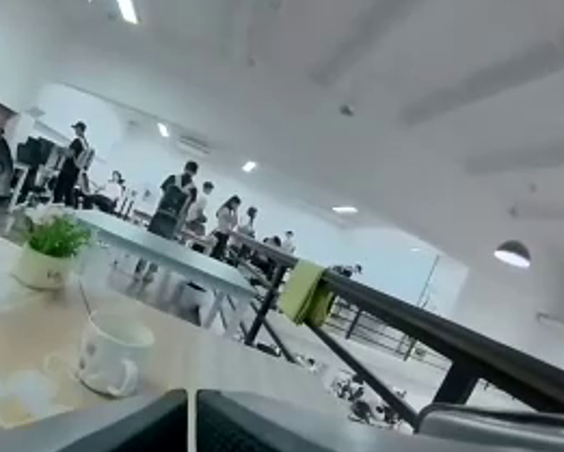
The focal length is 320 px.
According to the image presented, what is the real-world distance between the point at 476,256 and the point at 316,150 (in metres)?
2.997

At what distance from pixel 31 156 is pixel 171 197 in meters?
2.209

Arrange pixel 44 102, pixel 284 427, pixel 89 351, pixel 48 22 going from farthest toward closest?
pixel 44 102 > pixel 48 22 > pixel 89 351 > pixel 284 427

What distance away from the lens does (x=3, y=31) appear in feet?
7.577

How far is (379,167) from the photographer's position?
14.866ft

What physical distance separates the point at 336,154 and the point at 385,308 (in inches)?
147.09

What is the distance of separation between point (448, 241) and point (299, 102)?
2.928 metres

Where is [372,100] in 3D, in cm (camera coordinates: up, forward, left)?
(161.4, 425.5, -122.7)

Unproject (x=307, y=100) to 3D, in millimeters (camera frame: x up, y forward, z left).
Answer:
(1627, 4228, -383)

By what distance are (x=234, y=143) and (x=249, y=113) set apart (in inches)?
17.33

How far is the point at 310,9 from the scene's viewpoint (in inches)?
116.25

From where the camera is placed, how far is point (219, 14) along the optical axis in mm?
3233

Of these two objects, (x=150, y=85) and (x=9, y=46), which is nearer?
(x=9, y=46)

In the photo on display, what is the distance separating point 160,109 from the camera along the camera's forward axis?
152.81 inches

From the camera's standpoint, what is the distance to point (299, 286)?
56.78 inches

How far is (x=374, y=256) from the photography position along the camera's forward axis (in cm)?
497.3

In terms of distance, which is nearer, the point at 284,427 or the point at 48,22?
the point at 284,427

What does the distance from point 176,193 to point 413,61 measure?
2.832m

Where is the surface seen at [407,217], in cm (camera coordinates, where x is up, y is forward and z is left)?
(12.4, 470.6, -176.9)

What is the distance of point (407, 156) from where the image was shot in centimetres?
456.9

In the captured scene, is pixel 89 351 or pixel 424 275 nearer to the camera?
pixel 89 351

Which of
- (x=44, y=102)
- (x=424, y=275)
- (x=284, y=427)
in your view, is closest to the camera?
(x=284, y=427)

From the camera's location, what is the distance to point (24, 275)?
492mm
